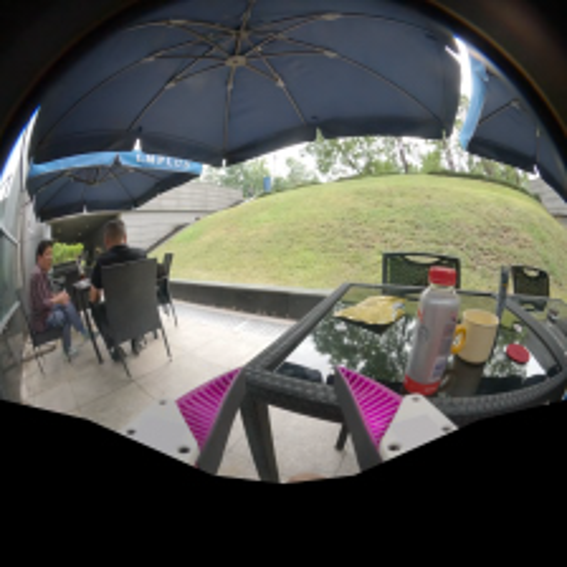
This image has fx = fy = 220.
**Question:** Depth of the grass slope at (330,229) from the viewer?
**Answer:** 4.06 m

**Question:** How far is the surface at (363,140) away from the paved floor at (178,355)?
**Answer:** 5.53 m

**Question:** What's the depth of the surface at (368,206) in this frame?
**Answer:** 4.15 m

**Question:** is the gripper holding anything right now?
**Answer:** No, the jaws are open with nothing between them.

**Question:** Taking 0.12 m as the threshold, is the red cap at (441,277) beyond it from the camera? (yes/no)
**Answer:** yes

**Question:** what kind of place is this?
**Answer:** Outdoor patio seating area

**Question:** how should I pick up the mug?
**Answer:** Grip it gently by the handle or sides and keep it upright in case there's liquid inside.

